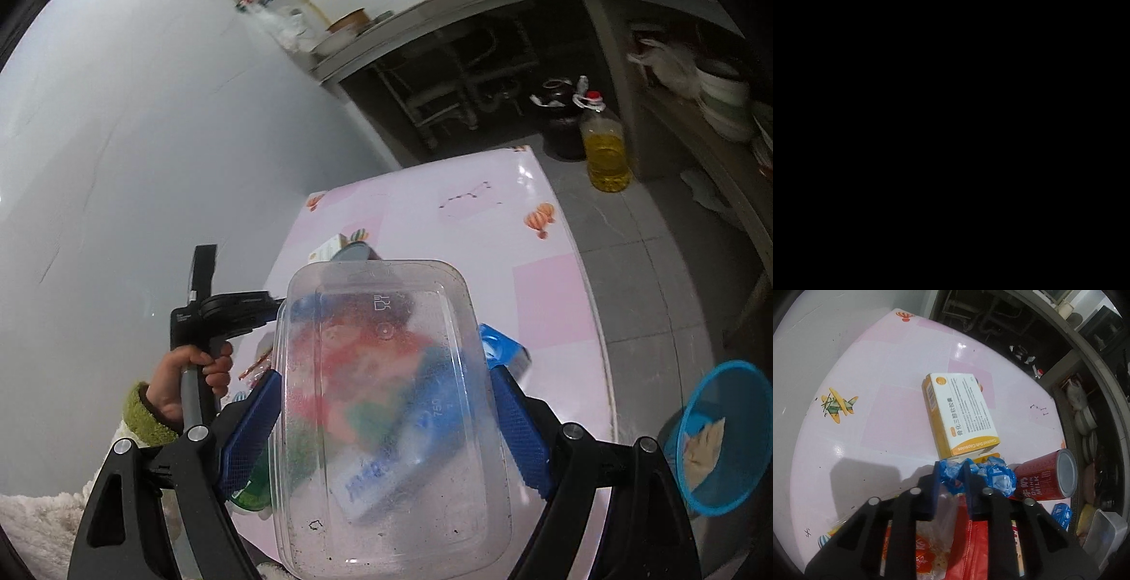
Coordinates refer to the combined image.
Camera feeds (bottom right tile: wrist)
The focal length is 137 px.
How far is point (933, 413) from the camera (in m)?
0.17
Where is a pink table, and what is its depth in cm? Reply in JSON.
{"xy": [873, 424], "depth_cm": 15.5}
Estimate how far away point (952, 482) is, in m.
0.11
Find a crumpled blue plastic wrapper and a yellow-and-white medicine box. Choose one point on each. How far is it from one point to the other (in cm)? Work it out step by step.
Crumpled blue plastic wrapper: pixel (996, 477), depth ≈ 12.4 cm
Yellow-and-white medicine box: pixel (960, 415), depth ≈ 16.6 cm
Difference across the image ≈ 7.3 cm
Depth difference = 16.6 - 12.4 = 4.2 cm
Straight-line distance = √(difference across the image² + depth difference²) = √(7.3² + 4.2²) = 8.4 cm
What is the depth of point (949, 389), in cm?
17.5
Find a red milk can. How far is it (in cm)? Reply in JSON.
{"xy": [1047, 475], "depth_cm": 12.4}
